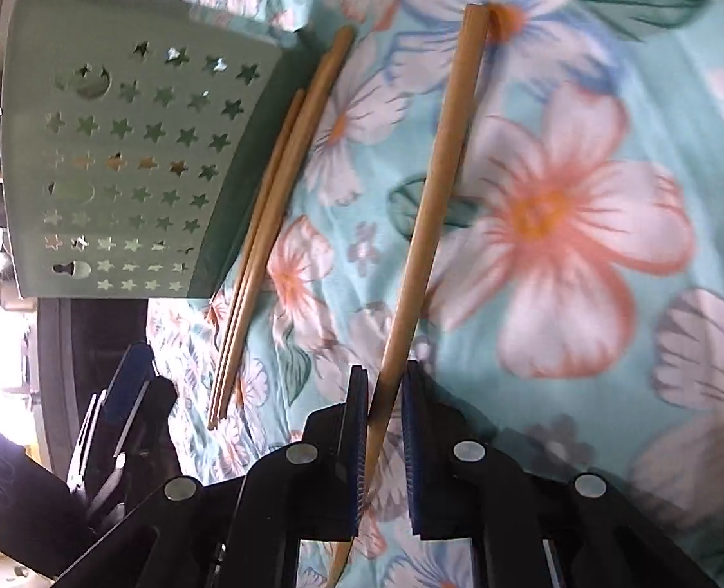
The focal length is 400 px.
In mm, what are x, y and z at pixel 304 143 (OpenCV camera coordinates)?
(-25, -63, 157)

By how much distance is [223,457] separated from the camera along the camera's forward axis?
0.26 metres

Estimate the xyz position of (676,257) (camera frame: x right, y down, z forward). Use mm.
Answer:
(60, -6, 58)

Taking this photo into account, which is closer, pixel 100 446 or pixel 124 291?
pixel 100 446

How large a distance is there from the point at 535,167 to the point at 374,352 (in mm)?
76

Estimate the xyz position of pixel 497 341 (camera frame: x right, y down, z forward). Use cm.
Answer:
(3.3, 1.2, 9.2)

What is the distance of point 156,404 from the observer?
18.2cm

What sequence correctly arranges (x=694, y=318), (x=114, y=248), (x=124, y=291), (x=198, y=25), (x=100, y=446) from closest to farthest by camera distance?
1. (x=694, y=318)
2. (x=198, y=25)
3. (x=100, y=446)
4. (x=114, y=248)
5. (x=124, y=291)

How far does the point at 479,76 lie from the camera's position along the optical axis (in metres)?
0.09

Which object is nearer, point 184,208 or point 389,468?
point 389,468

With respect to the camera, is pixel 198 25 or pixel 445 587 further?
pixel 198 25

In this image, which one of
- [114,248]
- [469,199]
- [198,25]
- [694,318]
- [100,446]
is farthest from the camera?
[114,248]

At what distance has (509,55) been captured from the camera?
0.08 metres

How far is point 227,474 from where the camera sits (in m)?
0.25

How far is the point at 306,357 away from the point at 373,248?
0.199ft

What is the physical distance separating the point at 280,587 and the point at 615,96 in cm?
10.8

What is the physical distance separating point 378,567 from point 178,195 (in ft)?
0.62

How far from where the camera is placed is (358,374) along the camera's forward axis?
0.384 feet

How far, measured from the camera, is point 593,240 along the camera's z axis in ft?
0.24

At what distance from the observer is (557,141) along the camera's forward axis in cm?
7.4

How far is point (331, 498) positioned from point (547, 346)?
0.188 feet

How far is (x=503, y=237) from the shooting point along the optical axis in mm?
89

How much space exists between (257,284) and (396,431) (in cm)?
10.6
